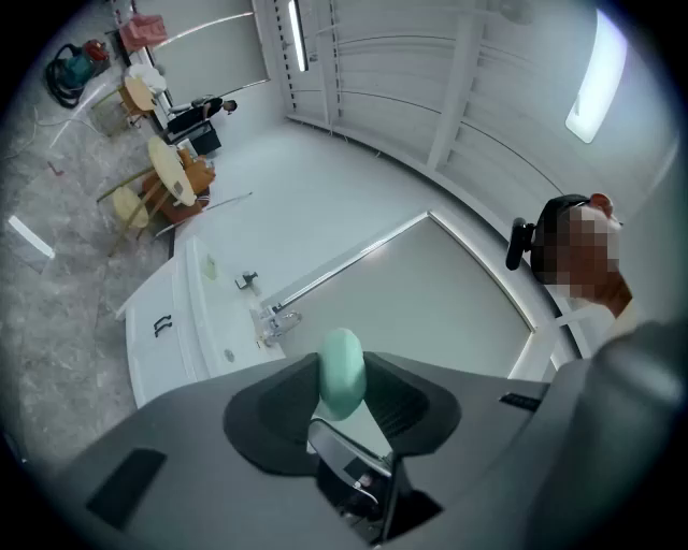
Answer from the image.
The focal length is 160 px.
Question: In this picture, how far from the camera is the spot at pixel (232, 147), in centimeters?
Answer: around 227.9 centimeters

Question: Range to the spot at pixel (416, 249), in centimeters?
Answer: around 125.7 centimeters

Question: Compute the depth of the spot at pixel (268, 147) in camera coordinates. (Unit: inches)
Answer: around 80.4 inches

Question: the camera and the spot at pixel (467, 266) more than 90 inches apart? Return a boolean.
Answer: false

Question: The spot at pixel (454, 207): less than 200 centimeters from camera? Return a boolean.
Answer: true

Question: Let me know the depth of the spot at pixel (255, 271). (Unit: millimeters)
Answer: around 1061 millimeters

